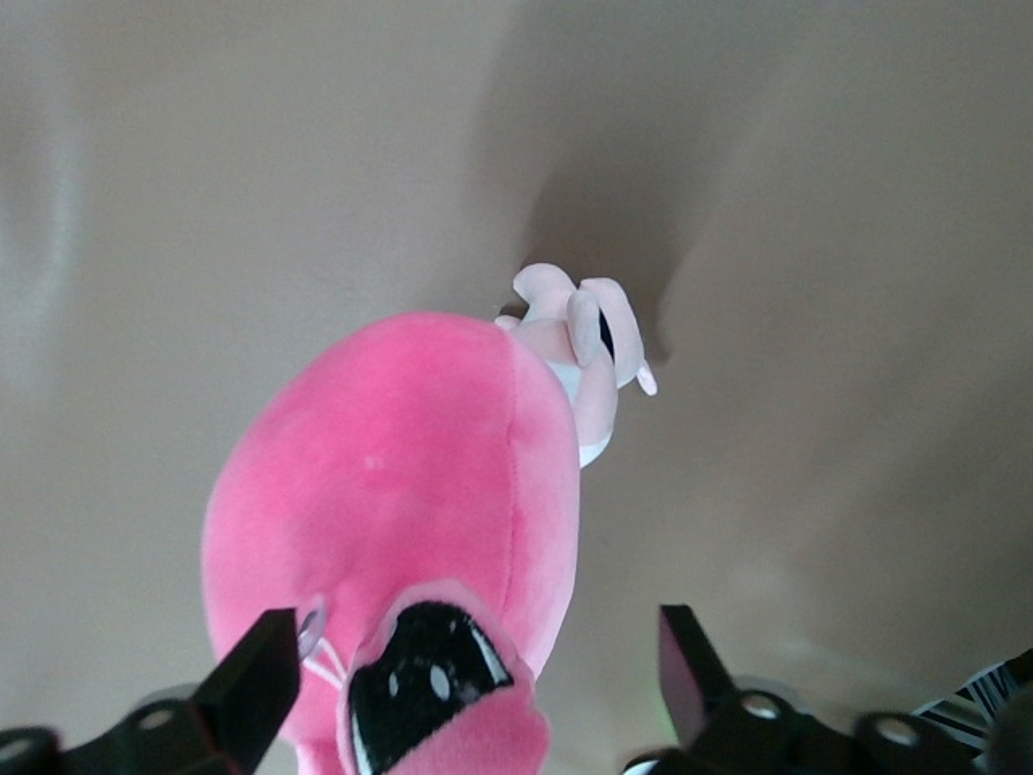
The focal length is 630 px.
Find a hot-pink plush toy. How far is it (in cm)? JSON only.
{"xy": [396, 499], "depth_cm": 17.4}
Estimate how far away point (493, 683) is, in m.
0.139
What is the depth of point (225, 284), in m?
0.522
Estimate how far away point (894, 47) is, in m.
0.403
